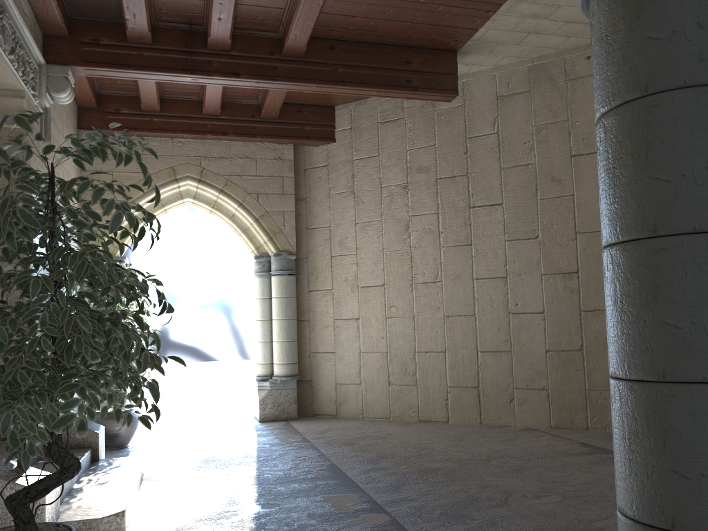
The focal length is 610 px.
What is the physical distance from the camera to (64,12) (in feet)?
14.3

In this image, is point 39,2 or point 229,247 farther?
point 229,247

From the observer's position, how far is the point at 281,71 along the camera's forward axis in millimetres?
4956

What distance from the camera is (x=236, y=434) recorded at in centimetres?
560

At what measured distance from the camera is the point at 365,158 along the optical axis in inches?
252

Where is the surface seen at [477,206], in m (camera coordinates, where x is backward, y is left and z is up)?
(-5.78, -1.17, 0.83)

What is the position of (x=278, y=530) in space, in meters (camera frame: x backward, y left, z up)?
(-2.85, 0.35, -1.10)

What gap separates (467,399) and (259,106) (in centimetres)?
365

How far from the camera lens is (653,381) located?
1002mm

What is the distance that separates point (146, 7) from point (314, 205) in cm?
287

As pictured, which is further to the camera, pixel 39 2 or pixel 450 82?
pixel 450 82

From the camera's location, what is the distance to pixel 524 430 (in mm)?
5328

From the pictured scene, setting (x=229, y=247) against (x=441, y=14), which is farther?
(x=229, y=247)

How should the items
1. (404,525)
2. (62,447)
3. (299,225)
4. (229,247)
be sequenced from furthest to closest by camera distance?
(229,247), (299,225), (404,525), (62,447)

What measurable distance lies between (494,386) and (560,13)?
3185mm

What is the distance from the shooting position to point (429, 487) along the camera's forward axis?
353 centimetres

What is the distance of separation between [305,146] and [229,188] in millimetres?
1009

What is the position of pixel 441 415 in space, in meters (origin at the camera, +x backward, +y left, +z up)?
(-5.89, -0.84, -1.17)

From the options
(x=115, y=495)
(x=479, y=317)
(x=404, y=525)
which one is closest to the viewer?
(x=404, y=525)

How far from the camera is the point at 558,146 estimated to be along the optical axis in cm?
544

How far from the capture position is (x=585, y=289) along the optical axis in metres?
5.28

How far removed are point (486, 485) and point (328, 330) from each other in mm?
3251

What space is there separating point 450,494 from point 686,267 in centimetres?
267
